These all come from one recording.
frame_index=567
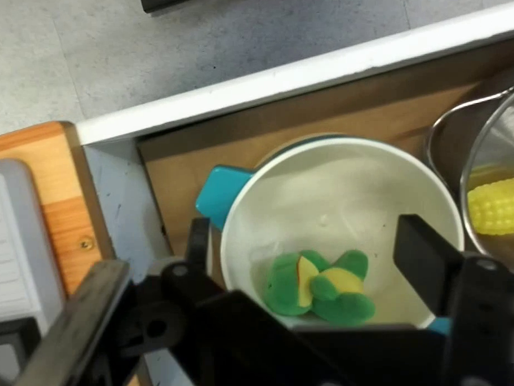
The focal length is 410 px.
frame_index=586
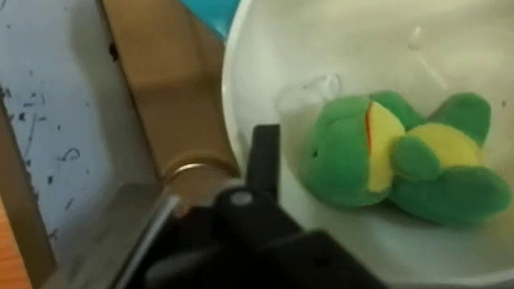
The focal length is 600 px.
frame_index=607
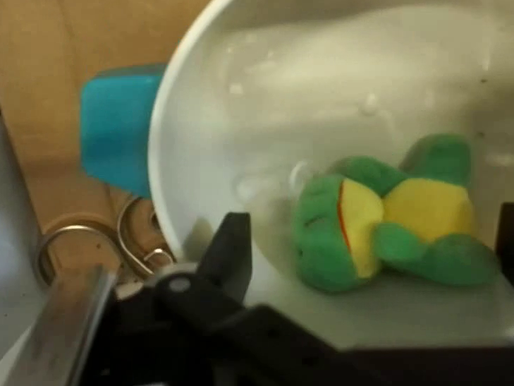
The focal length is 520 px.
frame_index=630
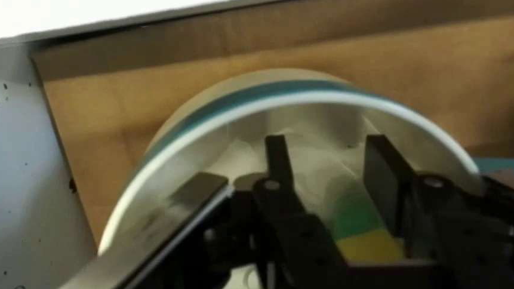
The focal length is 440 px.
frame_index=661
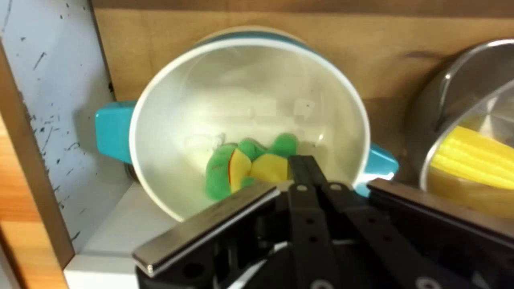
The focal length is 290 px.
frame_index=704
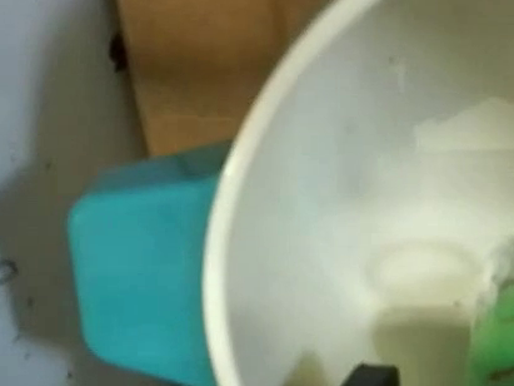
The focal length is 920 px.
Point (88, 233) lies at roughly 14.5cm from the camera.
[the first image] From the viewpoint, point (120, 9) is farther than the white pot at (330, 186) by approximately 48.9cm.
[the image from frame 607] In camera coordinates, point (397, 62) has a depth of 16.7cm.
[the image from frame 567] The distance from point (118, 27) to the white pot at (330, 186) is 65.3cm.
